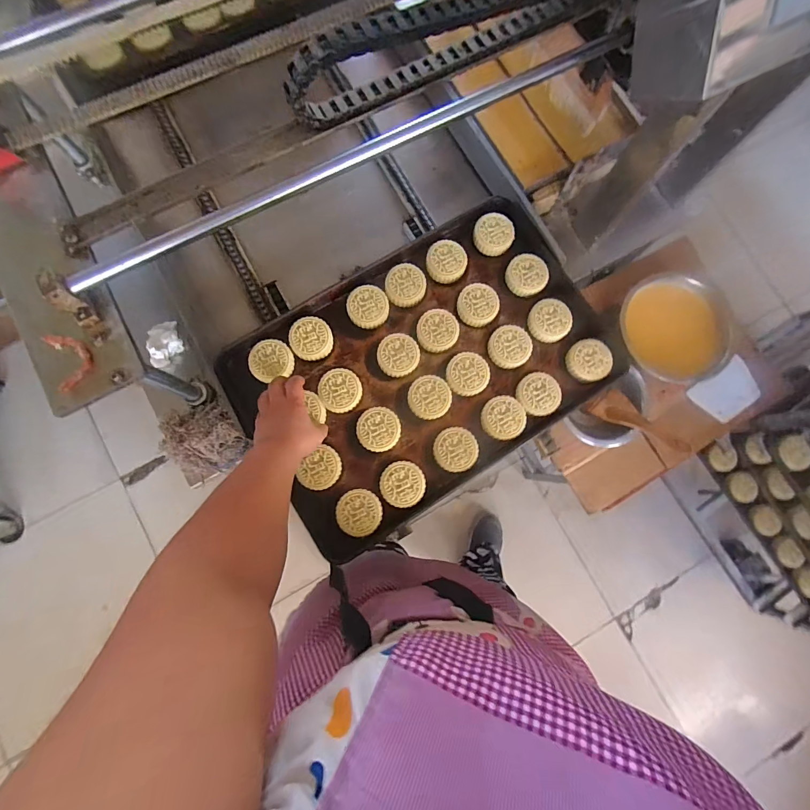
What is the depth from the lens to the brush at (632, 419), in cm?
75.8
